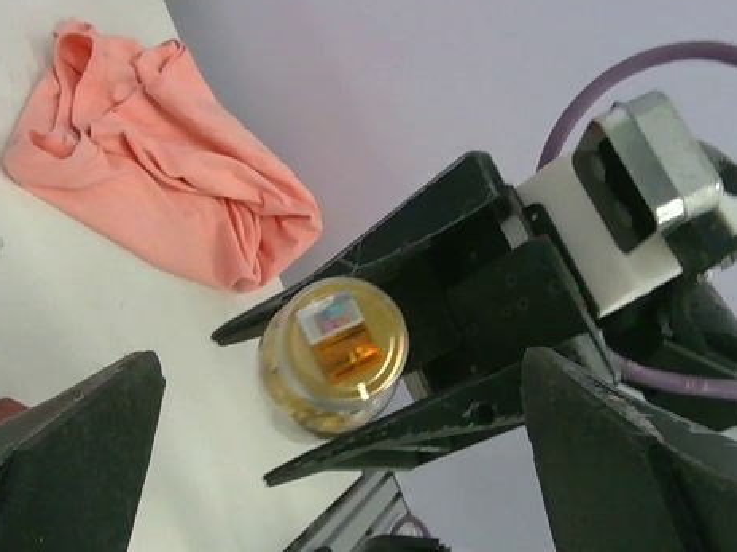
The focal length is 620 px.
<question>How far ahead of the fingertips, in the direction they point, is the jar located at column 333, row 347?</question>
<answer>2.4 centimeters</answer>
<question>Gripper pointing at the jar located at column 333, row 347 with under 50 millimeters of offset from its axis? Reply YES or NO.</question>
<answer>YES</answer>
